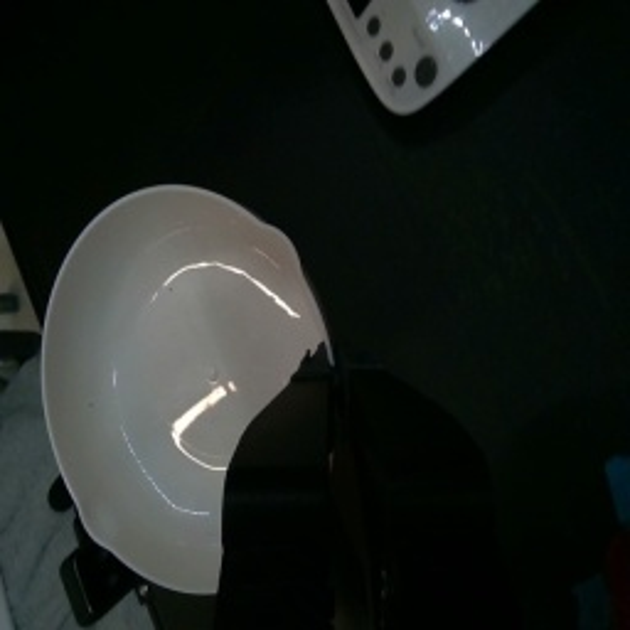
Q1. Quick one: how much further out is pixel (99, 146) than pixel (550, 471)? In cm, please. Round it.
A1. 11

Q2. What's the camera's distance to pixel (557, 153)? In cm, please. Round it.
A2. 23

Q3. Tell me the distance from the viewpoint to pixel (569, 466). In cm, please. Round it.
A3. 23

